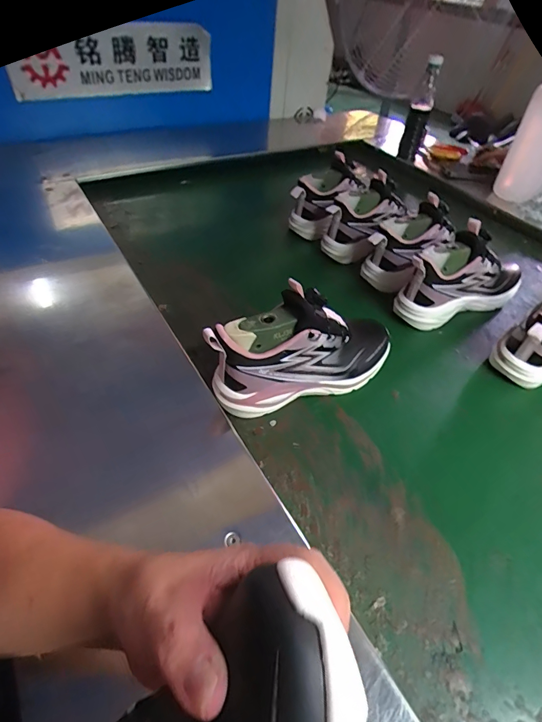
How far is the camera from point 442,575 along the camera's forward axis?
15.10 inches

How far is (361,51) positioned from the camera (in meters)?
1.20

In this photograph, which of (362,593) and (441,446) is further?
(441,446)

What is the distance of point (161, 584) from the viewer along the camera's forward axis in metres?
0.20

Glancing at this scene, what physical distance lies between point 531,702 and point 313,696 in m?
0.32

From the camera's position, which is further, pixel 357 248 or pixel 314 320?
pixel 357 248

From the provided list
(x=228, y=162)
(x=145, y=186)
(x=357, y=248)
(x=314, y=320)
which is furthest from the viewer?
(x=228, y=162)

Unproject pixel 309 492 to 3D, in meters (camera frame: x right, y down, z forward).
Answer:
(0.041, 0.141, 0.432)

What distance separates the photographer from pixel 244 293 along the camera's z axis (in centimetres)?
72.8

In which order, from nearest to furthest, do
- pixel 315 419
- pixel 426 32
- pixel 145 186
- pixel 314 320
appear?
pixel 314 320, pixel 315 419, pixel 145 186, pixel 426 32

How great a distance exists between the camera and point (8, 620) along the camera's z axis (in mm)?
251

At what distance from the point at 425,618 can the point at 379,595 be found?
0.138 feet

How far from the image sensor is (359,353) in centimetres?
51.7

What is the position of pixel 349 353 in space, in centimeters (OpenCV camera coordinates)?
(9.8, -1.0, 50.8)

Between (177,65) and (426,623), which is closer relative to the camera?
(426,623)

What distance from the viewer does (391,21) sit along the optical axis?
116.1 centimetres

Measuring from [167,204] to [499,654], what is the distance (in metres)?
0.99

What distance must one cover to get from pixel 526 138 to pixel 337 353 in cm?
67.4

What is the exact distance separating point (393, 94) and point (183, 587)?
1.55 meters

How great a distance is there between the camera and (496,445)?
48.8 centimetres

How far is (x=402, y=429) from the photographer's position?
19.60 inches

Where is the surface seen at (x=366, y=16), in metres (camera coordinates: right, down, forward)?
(0.270, -0.974, 1.138)

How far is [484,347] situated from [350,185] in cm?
39.4
